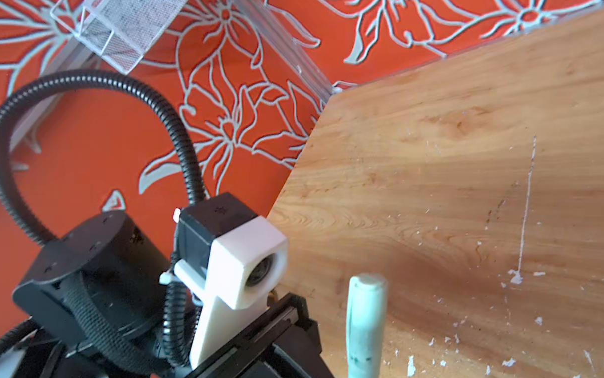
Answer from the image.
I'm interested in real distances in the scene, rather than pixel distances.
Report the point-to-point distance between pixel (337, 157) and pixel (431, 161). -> The Euclidean distance from pixel (337, 157) to pixel (431, 161) measures 24.5 cm.
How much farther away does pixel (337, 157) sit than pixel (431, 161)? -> Depth-wise, pixel (337, 157) exceeds pixel (431, 161) by 21.3 cm.
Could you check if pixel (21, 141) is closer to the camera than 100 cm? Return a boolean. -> True
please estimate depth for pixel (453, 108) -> Pixel (453, 108) sits 51.0 cm from the camera.
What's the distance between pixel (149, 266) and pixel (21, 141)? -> From pixel (149, 266) to pixel (21, 141) it is 52.7 cm.
